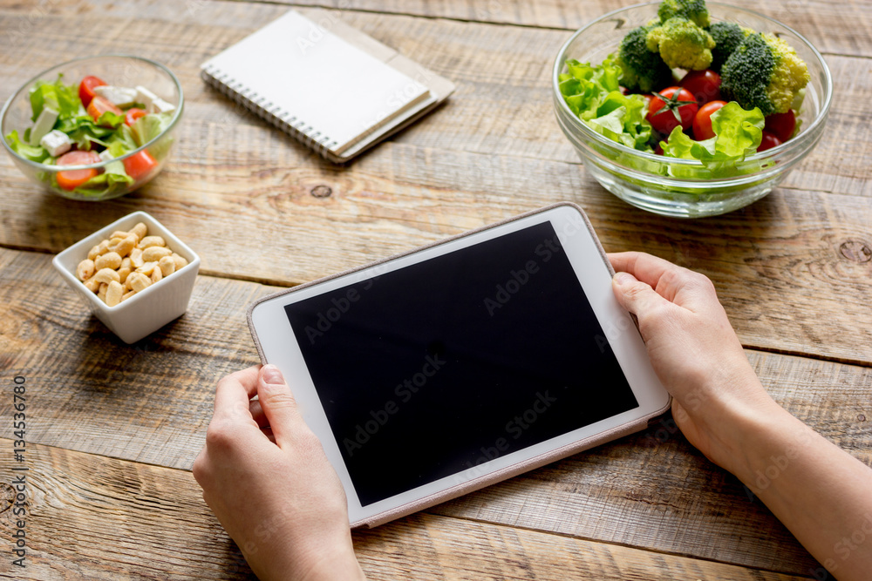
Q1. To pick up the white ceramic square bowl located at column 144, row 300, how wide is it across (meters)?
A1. 0.080 m wide.

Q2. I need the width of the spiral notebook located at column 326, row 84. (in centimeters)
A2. I'd say 9.4 cm.

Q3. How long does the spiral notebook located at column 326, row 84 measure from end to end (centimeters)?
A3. I'd say 17.3 cm.

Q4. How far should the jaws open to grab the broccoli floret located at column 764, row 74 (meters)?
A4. Just about 0.054 m.

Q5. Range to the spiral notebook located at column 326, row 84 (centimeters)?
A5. It's about 70.6 cm away.

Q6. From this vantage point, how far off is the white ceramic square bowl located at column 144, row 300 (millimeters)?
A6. Depth: 561 mm.

